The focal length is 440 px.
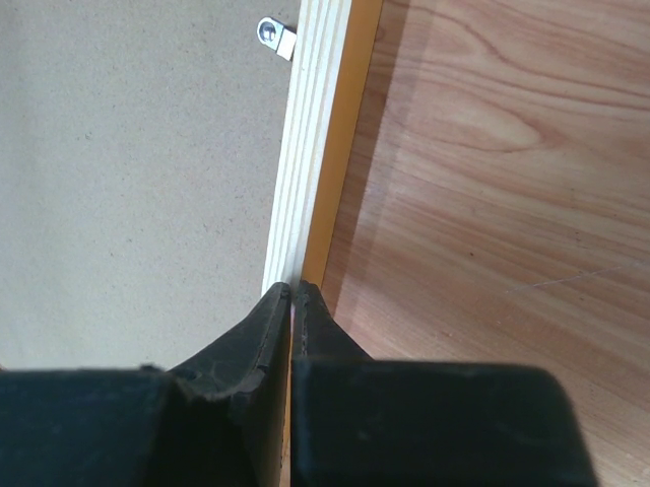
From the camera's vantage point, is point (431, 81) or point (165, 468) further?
point (431, 81)

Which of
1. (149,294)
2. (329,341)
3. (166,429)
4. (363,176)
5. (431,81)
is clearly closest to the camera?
(166,429)

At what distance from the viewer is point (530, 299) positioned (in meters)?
0.128

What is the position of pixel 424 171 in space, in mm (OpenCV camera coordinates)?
(29, -21, 131)

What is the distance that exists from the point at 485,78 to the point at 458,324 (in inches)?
2.95

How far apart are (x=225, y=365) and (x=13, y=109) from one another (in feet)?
0.771

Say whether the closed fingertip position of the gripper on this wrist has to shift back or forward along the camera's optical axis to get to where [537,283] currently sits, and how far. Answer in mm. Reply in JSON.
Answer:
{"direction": "back", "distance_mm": 23}

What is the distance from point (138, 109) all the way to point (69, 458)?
176 mm

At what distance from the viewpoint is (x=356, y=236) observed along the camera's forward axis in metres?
0.150

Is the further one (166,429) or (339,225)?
(339,225)

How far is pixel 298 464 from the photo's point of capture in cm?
3.0

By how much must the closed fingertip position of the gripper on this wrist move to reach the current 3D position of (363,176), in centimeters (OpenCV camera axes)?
(2.4, -3.9, -0.8)

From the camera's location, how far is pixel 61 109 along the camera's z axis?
20.6 centimetres

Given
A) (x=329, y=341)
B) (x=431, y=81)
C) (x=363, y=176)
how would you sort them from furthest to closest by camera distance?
(x=363, y=176) > (x=431, y=81) > (x=329, y=341)

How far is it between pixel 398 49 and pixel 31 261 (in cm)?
28.0

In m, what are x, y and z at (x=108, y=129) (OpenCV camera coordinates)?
(-0.099, -0.052, 0.193)

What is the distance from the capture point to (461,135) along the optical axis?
0.122m

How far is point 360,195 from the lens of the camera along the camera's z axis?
0.144m

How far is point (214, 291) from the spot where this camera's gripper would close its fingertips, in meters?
0.060

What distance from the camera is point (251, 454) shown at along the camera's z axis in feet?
0.225

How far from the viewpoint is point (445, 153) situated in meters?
0.126

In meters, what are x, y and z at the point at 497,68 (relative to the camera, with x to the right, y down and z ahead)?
(0.044, -0.045, 0.112)

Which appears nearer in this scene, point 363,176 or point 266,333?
point 266,333

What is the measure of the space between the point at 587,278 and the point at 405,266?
5.1 cm

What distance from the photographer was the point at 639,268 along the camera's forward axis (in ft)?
0.367

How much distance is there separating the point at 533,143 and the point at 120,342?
245 mm

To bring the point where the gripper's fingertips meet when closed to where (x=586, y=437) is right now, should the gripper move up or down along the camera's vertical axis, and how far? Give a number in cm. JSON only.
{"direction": "down", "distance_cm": 4.2}
